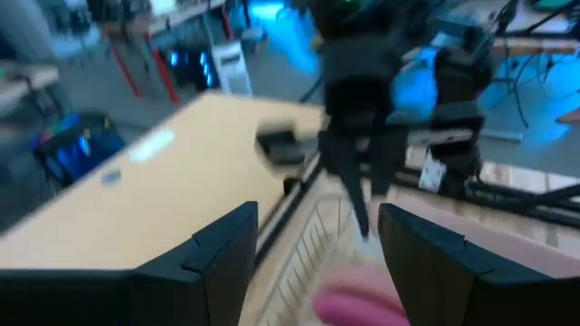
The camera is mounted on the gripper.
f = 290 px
[INFO] 3D dist the point at column 448, row 188 to the point at column 296, row 81 (m): 2.69
[INFO] the point at column 514, row 23 distance from lens (m): 1.71
[INFO] the point at column 296, row 81 z-depth (m): 3.22
[INFO] distance from camera to the point at column 532, row 99 (m): 2.36
[INFO] the point at column 389, row 92 depth value (m): 0.24
[INFO] estimated depth of the point at column 448, row 188 (m): 0.74
[INFO] real distance the point at column 53, row 105 to the point at column 532, row 99 (m): 3.72
